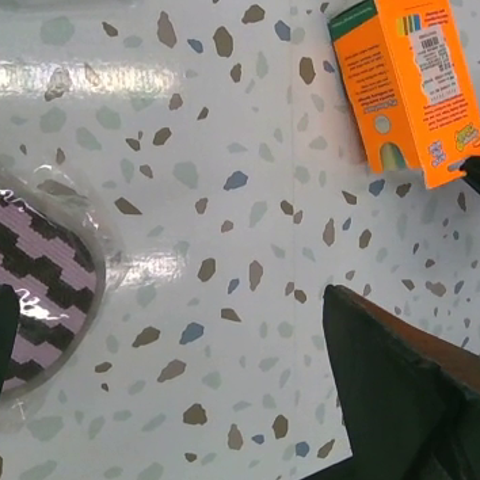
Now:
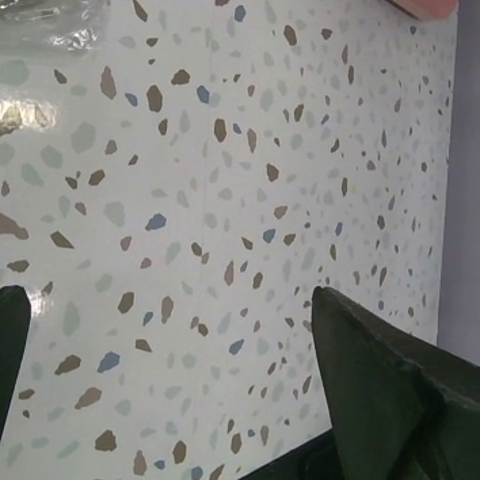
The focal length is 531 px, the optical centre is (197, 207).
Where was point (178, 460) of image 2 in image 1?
[279, 434]
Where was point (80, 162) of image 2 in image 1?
[141, 120]
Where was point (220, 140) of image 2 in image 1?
[307, 82]
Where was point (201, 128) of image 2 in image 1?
[283, 70]
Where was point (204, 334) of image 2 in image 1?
[301, 300]
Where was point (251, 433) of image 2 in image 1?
hidden
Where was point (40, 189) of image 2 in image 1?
[98, 153]
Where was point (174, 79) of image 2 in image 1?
[245, 17]
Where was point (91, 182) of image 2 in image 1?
[156, 142]
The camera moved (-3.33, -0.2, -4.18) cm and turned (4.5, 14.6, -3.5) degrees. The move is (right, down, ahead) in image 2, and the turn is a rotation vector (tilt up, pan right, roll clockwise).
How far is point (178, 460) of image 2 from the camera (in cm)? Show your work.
Same point in image 1: (279, 434)
Lens distortion: small
Corrected for the turn = (279, 434) rotated by (-4.5, -14.6, 3.5) degrees = (128, 485)
Disparity in x = 128 − 178 = -50 px
Pixels from centre = 128 − 197 = -69 px
Depth = (focal length × move right − pixels from centre × move ahead) / disparity = (531 × (-3.33) − (-69) × (-4.18)) / (-50) = (-1768.23 − 288.42) / (-50) = -2056.65 / (-50) = 41.1 cm
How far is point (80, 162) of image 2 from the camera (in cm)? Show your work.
Same point in image 1: (141, 120)
Lens distortion: small
Corrected for the turn = (141, 120) rotated by (-4.5, -14.6, 3.5) degrees = (3, 151)
Disparity in x = 3 − 80 = -77 px
Pixels from centre = 3 − 197 = -194 px
Depth = (focal length × move right − pixels from centre × move ahead) / disparity = (531 × (-3.33) − (-194) × (-4.18)) / (-77) = (-1768.23 − 810.92) / (-77) = -2579.15 / (-77) = 33.5 cm
